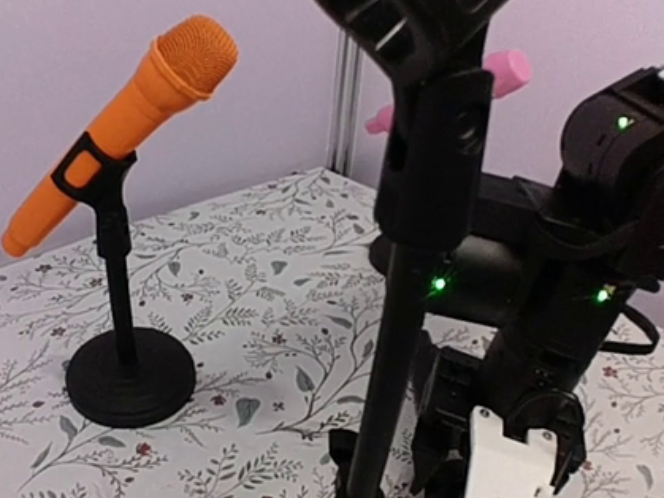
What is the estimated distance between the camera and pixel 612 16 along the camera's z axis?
1.860 ft

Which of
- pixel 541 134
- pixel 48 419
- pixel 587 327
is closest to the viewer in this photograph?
pixel 587 327

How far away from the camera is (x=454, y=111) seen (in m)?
0.108

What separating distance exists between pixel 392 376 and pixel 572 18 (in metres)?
0.631

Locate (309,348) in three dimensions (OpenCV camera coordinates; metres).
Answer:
(-0.020, 0.091, 0.493)

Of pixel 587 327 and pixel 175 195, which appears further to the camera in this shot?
pixel 175 195

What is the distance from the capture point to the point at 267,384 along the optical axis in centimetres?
44.5

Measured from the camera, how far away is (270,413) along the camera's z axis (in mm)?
417

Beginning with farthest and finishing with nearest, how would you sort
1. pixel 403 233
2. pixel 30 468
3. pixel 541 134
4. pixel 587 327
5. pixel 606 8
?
pixel 541 134, pixel 606 8, pixel 30 468, pixel 587 327, pixel 403 233

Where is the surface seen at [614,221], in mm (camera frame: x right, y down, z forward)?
(124, -13, 216)

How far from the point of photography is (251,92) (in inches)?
29.80

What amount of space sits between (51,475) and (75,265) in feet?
0.961

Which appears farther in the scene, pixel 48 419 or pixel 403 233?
pixel 48 419

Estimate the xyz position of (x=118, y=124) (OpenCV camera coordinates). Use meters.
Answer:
(-0.129, -0.076, 0.305)

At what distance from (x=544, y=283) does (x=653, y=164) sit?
0.257 ft

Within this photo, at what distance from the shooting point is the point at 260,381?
44.7 centimetres

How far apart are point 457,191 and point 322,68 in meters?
0.775

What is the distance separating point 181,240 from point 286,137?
0.283m

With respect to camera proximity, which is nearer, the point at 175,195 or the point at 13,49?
the point at 13,49

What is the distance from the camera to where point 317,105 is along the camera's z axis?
867 millimetres

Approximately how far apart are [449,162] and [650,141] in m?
0.139

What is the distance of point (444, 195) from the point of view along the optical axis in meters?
0.118

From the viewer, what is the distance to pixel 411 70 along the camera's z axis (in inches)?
3.95
